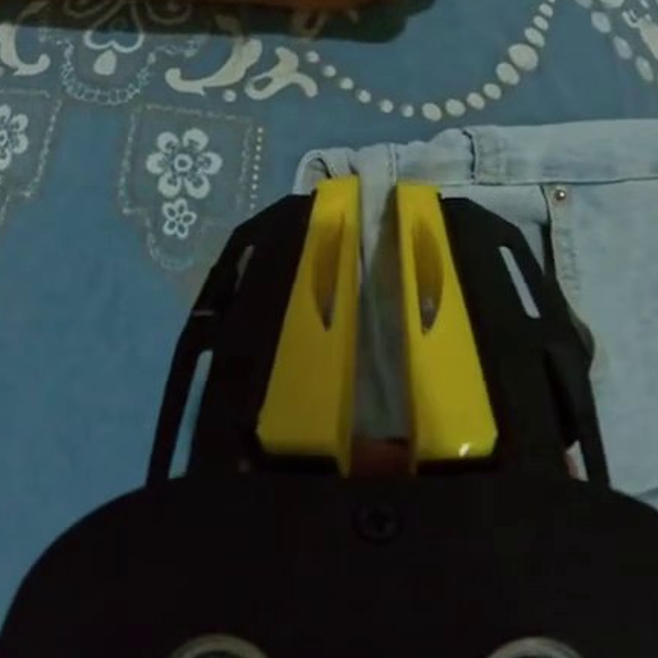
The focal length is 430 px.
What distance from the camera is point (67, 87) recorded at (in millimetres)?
211

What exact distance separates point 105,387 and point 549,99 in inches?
13.30

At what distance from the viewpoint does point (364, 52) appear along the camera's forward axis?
0.225 meters

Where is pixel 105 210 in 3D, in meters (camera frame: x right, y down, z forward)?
(-0.129, -0.060, 0.222)

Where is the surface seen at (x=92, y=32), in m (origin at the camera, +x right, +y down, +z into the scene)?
(-0.163, -0.176, 0.208)

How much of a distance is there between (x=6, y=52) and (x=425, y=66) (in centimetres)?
29.2

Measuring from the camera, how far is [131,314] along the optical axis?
228 millimetres

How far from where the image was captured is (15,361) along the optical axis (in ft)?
0.732

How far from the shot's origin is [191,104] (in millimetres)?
220

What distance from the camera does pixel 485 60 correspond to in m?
0.233

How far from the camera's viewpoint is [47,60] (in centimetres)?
20.8

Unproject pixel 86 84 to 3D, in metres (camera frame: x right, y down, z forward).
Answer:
(-0.157, -0.138, 0.212)

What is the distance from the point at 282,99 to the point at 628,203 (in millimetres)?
257

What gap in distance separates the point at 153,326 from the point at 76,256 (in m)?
0.060

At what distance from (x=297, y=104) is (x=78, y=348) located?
0.626 feet

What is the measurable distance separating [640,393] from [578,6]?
0.315 m

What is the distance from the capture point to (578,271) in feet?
0.854

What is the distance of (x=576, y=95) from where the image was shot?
0.790 ft
